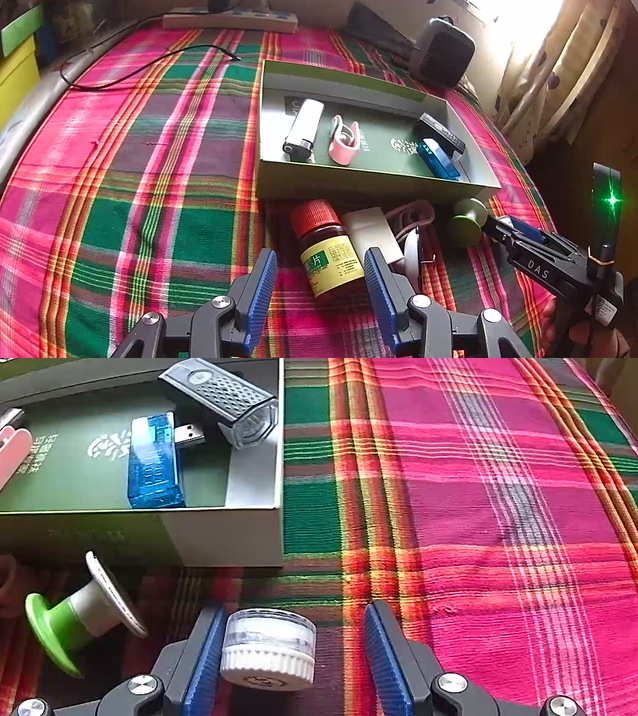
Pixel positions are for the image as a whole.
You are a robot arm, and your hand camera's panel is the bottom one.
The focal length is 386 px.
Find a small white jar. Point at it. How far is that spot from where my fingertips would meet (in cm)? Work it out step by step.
Where the fingertips would meet: at (295, 620), depth ~ 12.9 cm
Small white jar: at (269, 649), depth ~ 9.9 cm
Forward = object depth - fingertip depth = 9.9 - 12.9 = -3.0 cm
Right of the fingertips ~ -0.7 cm
Down from the fingertips ~ -0.1 cm
Straight-line distance = sqrt(forward**2 + right**2 + down**2) = sqrt((-3.0)**2 + (-0.7)**2 + (-0.1)**2) = 3.1 cm
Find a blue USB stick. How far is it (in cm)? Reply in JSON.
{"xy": [155, 464], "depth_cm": 15.3}
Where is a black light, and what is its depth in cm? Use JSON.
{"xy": [224, 401], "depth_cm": 16.4}
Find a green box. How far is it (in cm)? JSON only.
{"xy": [96, 533], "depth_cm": 12.2}
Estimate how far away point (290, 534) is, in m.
0.151
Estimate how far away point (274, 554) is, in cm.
13.4
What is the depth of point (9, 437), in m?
0.171
